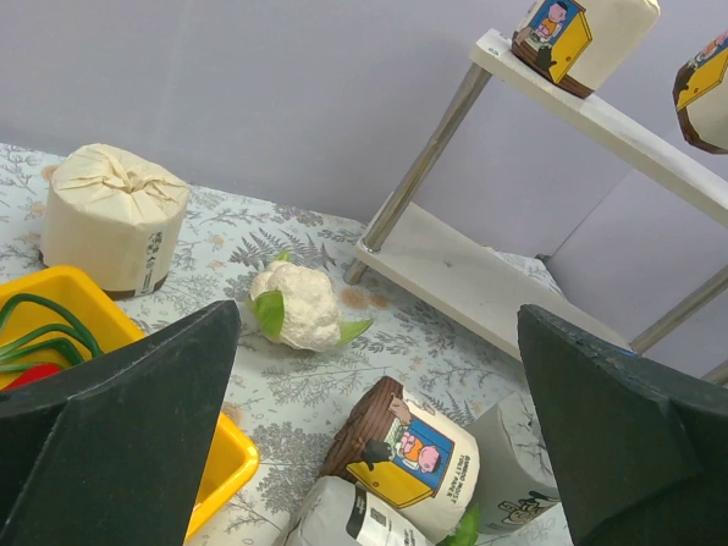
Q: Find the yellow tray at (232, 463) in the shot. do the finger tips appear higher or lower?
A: higher
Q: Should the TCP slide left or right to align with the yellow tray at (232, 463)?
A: left
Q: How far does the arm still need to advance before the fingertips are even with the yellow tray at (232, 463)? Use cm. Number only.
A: 3.2
